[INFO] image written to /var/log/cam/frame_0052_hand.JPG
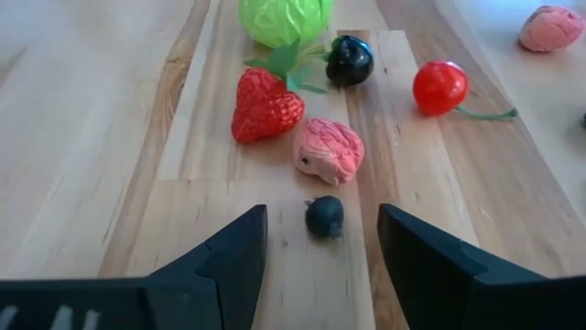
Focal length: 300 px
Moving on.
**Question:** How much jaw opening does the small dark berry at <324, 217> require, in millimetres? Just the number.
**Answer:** 14

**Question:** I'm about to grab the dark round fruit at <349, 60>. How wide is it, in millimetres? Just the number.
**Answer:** 23

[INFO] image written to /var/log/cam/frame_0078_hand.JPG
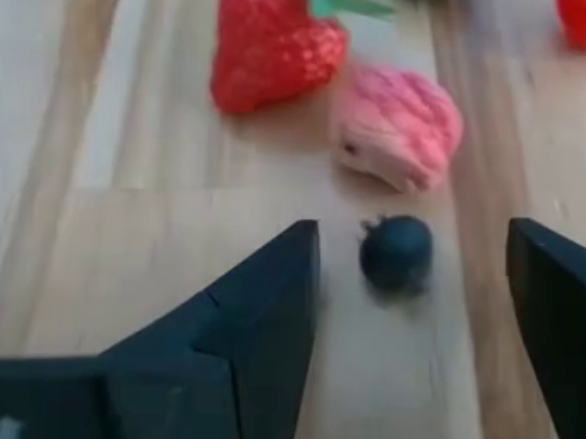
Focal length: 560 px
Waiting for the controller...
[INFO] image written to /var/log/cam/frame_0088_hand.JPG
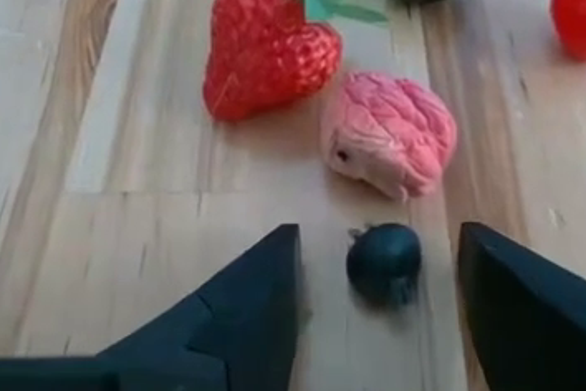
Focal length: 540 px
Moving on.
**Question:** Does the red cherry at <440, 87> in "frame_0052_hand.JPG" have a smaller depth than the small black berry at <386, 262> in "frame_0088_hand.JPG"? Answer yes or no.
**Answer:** No.

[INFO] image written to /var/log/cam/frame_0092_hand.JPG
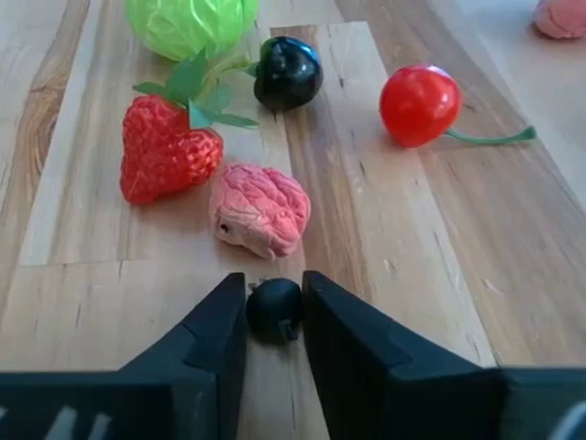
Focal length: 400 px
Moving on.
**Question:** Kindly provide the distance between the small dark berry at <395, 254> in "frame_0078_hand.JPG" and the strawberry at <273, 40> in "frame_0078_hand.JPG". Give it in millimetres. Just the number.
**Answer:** 51

